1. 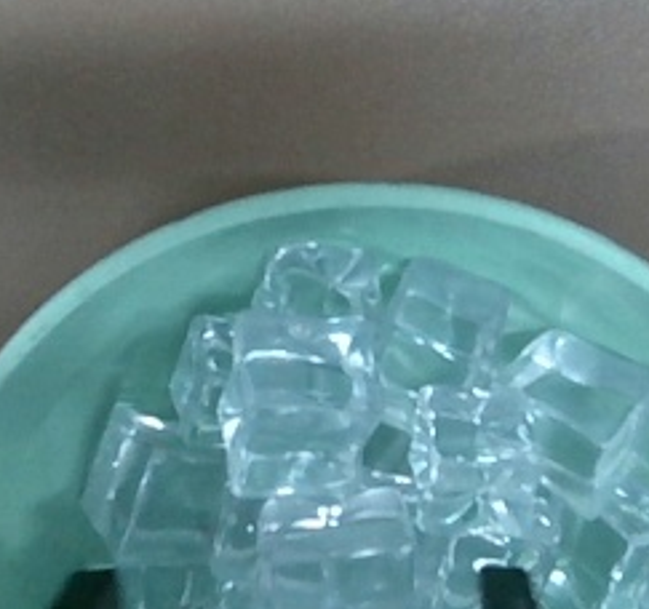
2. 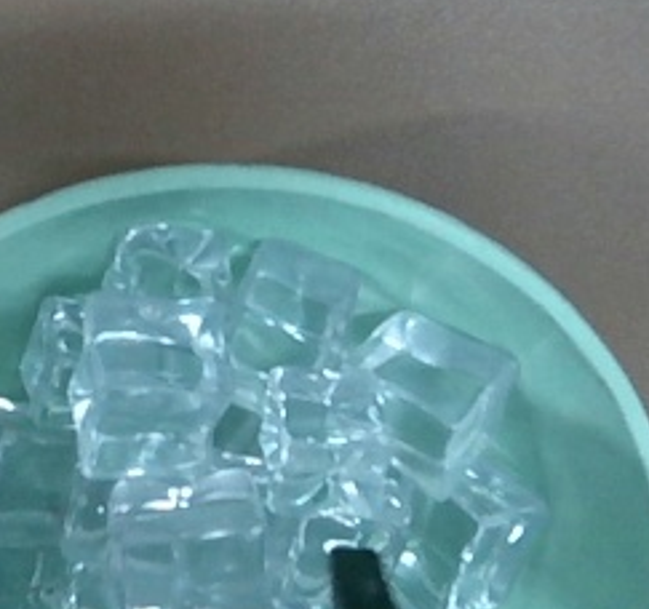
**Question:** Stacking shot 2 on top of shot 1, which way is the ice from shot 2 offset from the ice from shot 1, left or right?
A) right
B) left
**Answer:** B) left

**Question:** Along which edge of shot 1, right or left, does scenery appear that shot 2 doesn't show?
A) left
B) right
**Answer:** A) left

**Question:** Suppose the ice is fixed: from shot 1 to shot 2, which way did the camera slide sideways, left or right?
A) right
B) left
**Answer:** A) right

